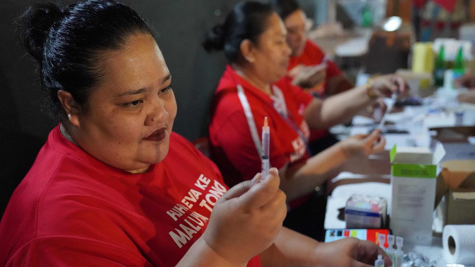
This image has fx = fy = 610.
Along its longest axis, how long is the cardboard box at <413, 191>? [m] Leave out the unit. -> 0.23
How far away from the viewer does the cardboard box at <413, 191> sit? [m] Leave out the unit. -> 1.45
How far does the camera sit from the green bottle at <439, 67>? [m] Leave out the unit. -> 2.97
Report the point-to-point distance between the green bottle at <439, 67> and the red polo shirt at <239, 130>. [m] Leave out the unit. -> 1.55
